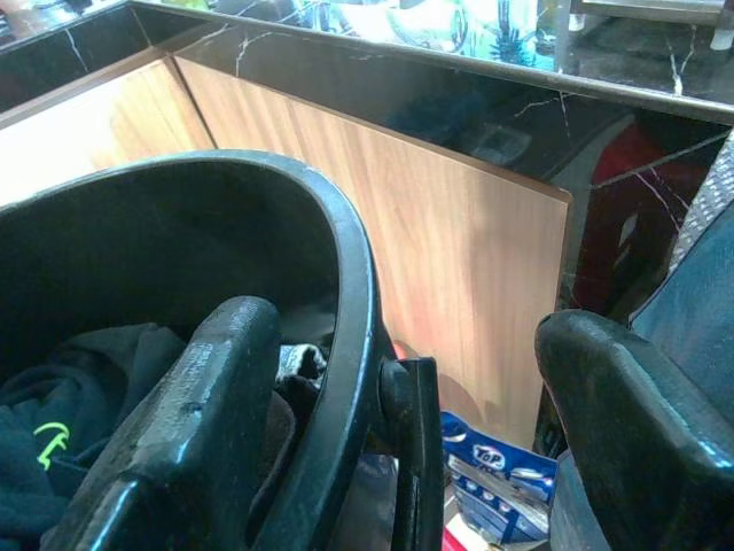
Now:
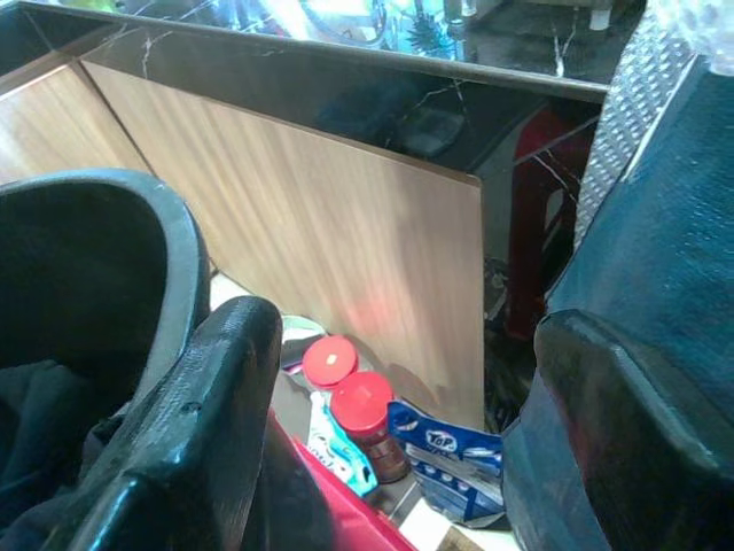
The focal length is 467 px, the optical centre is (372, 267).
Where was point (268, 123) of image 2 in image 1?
[351, 125]
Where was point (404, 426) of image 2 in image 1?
[450, 437]
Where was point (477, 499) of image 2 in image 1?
[518, 523]
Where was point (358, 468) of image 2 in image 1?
hidden
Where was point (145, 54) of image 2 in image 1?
[240, 53]
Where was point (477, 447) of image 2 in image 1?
[526, 468]
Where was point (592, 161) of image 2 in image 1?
[708, 181]
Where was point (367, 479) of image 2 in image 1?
hidden
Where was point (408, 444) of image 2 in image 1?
[452, 457]
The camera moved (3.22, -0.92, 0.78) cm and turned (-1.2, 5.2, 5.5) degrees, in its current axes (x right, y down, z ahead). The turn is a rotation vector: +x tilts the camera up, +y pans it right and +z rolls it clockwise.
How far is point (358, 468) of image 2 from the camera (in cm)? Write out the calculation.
In image 1: hidden, so can't triangulate
Depth by eye ≈ 82.2 cm
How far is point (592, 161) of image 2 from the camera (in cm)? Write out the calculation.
In image 1: (708, 181)
Lens distortion: small
Corrected for the turn = (708, 181) rotated by (1.2, -5.2, -5.5) degrees = (639, 148)
Parallax in x = 639 - 592 = 47 px
Pixels from centre = 639 - 372 = 267 px
Depth = (focal length · move right - pixels from centre · move ahead) / parallax = (467 · 3.22 - 267 · 0.78) / 47 = (1503.74 - 208.26) / 47 = 1295.48 / 47 = 27.6 cm
